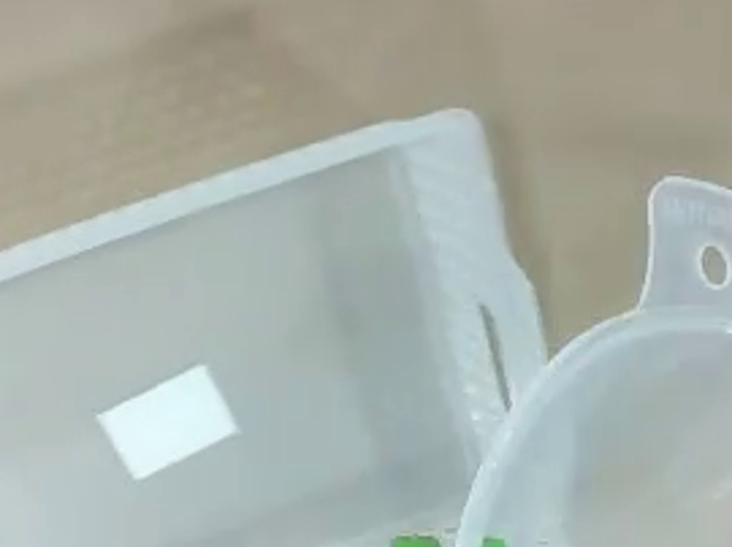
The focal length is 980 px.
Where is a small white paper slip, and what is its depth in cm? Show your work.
Pixel: (166, 418)
Opposite edges: (116, 449), (222, 396)
Span in pixels = √((222 - 116)² + (449 - 396)²) = 119 px
Physical span ≈ 5.3 cm
Depth = focal length · physical span / span in pixels = 980 · 5.3 / 119 = 43.6 cm
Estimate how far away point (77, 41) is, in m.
0.350
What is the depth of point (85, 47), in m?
0.352
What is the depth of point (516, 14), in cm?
40.1
